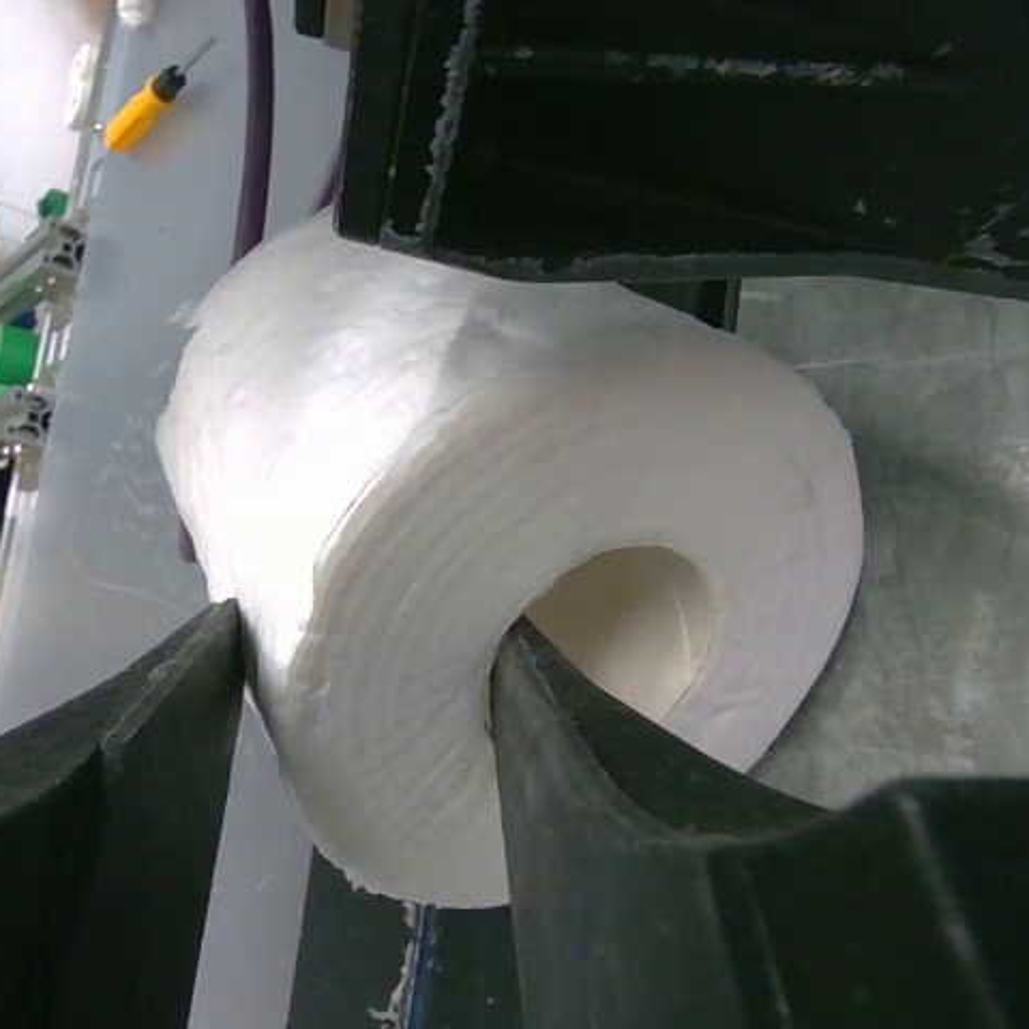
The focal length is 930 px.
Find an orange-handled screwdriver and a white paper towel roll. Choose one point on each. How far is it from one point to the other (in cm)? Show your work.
Orange-handled screwdriver: pixel (151, 101), depth ≈ 54.6 cm
White paper towel roll: pixel (446, 429), depth ≈ 11.7 cm
Offset across the image ≈ 27.6 cm
Depth offset = 54.6 − 11.7 = 42.9 cm
Distance = √(offset across the image² + depth offset²) = √(27.6² + 42.9²) = 51.0 cm
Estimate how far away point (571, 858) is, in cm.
7.7
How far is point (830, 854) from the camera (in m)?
0.04
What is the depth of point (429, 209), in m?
0.09
